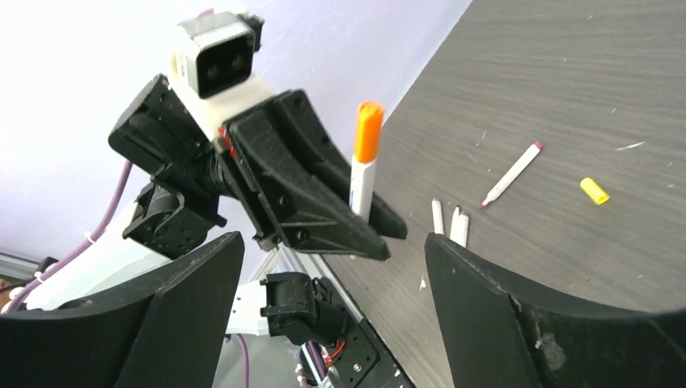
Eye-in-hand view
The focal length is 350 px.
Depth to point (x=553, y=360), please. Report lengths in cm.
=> 6.2 centimetres.
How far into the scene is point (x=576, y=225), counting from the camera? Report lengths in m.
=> 0.385 metres.
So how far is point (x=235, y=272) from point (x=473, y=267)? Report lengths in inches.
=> 3.6 inches.
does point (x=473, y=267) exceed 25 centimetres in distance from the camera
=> No.
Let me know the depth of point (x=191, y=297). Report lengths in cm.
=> 9.9 centimetres.
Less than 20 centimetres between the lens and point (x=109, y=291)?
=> Yes.
